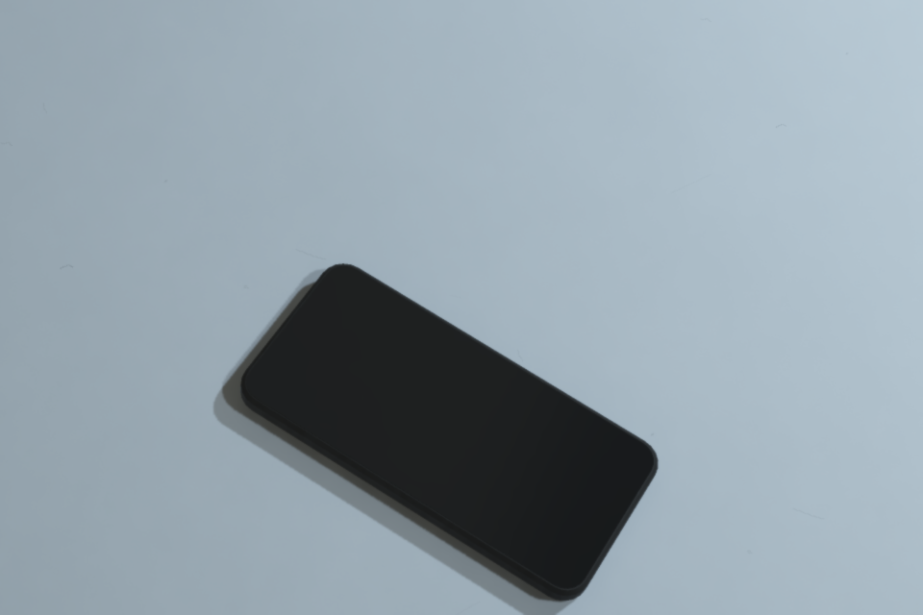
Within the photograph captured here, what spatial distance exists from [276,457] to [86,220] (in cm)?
11.8

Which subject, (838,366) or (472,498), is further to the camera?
(838,366)

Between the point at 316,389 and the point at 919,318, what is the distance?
0.236 meters

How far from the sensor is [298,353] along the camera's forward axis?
2.004ft

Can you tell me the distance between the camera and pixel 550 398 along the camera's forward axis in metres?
0.615

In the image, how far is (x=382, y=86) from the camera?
0.682 metres

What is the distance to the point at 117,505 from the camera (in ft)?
1.912

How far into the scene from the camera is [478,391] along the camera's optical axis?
0.613m

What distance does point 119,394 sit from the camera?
60.3 centimetres

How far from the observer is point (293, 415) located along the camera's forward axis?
599 millimetres

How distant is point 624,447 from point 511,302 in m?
0.072

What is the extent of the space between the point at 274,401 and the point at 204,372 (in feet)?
0.098

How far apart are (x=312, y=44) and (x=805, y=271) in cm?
21.4

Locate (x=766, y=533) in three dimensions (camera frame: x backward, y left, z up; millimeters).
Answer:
(-610, -108, -80)

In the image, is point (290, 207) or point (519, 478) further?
point (290, 207)

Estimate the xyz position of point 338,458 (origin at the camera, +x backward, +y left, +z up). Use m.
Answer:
(-0.595, 0.042, -0.052)

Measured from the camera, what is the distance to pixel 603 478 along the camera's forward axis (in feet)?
1.978

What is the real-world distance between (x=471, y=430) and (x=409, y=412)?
0.075ft

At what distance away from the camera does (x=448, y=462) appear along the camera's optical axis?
0.598m

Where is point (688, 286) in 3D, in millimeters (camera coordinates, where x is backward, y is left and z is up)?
(-656, -87, 8)
